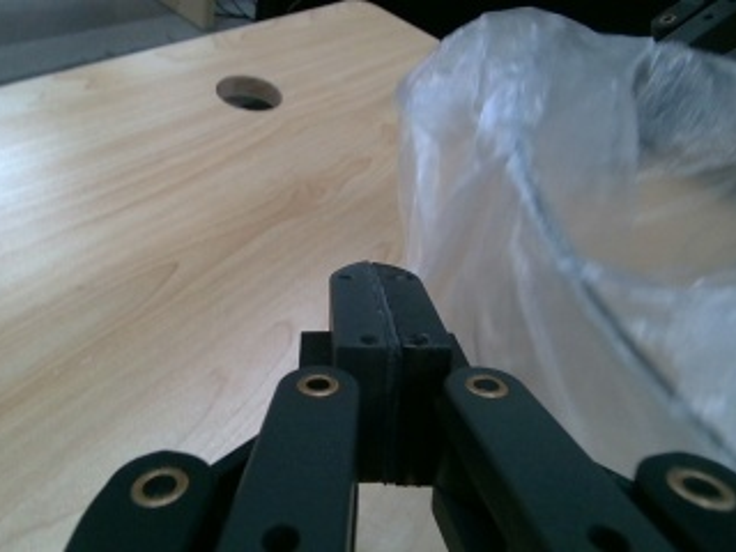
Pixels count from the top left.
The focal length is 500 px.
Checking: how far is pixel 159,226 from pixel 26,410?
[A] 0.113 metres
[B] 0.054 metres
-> [A] 0.113 metres
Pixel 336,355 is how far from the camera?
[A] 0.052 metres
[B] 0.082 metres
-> [B] 0.082 metres
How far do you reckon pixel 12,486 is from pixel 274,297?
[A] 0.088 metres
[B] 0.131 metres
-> [B] 0.131 metres
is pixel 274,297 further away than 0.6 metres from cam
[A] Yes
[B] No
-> [B] No
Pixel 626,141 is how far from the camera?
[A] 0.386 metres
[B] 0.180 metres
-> [B] 0.180 metres
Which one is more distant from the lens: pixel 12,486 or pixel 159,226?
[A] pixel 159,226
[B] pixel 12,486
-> [A] pixel 159,226
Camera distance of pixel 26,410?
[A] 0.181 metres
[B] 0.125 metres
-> [A] 0.181 metres
